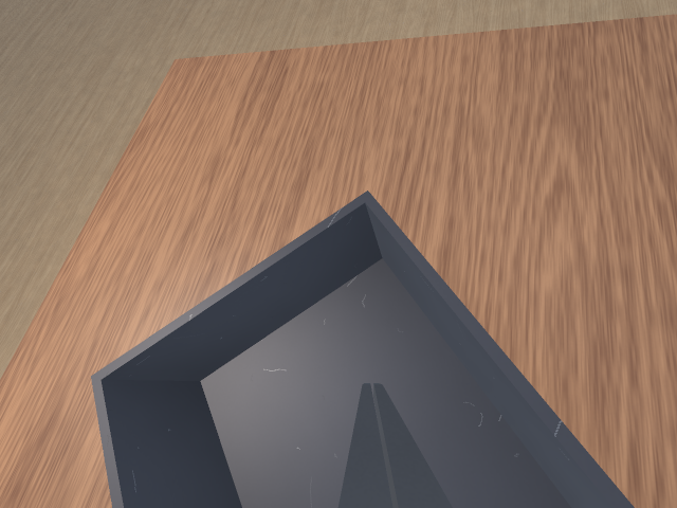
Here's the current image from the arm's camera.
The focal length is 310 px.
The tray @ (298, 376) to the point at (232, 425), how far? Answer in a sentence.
Going straight from the tray @ (298, 376) to the point at (232, 425) covers 3.3 cm.

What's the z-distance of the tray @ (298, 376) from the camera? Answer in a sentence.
The tray @ (298, 376) appears at a camera distance of 12.5 cm.

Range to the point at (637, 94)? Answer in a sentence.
The point at (637, 94) is at a depth of 13.9 cm.

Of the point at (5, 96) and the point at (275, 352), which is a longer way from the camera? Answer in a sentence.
Given the point at (5, 96) and the point at (275, 352), the farther one from the lens is the point at (5, 96).

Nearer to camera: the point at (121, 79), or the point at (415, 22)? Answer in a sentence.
Of the point at (121, 79) and the point at (415, 22), the lower depth value goes to the point at (415, 22).

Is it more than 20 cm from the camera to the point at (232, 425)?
No

